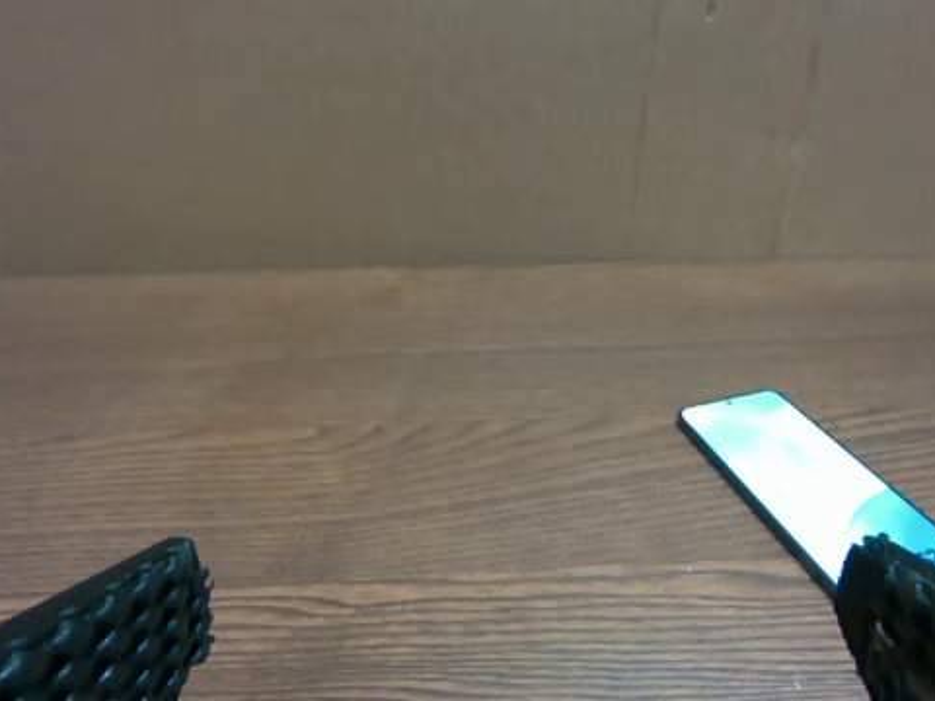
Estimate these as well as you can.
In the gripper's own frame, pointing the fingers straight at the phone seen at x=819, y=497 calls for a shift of 16.3 cm right and 14.4 cm down.
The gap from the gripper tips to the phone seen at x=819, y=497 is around 29.3 cm.
